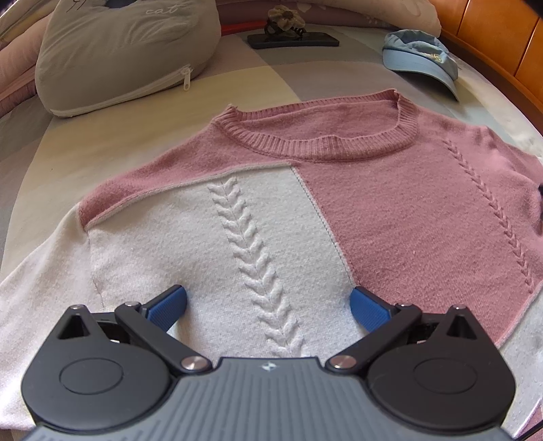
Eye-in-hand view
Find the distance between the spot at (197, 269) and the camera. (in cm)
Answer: 15 cm
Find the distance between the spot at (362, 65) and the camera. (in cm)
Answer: 32 cm
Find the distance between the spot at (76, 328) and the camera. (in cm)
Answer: 7 cm
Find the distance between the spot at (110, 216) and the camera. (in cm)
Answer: 16 cm
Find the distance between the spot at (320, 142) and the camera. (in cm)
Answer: 20 cm
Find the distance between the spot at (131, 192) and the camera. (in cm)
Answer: 17 cm
